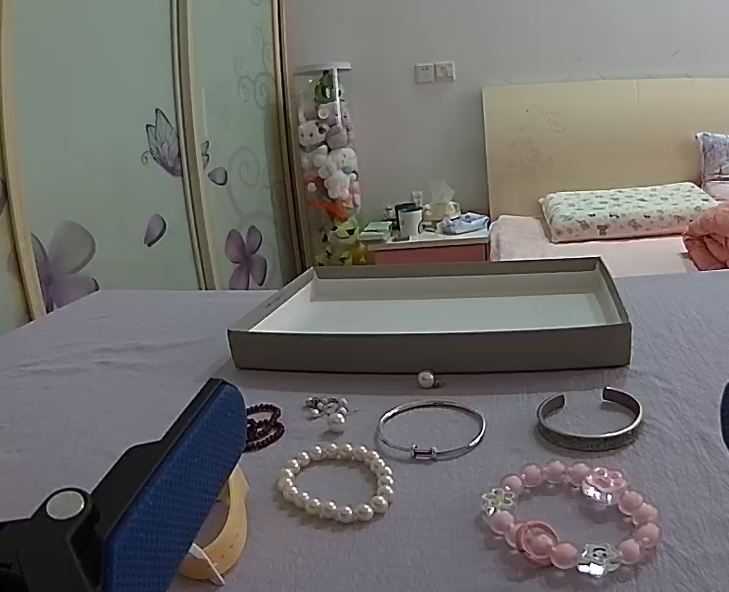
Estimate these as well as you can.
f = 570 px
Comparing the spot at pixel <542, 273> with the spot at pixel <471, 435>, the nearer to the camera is the spot at pixel <471, 435>.
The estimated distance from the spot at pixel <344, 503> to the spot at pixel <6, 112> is 105.7 cm.
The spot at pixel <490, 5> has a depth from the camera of 217.3 cm.
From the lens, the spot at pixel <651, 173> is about 214.3 cm away.
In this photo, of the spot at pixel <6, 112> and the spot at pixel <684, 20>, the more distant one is the spot at pixel <684, 20>.
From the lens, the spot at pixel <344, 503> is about 29.6 cm away.
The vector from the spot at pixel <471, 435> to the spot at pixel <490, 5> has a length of 229.9 cm.
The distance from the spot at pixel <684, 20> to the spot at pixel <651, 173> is 71.5 cm.
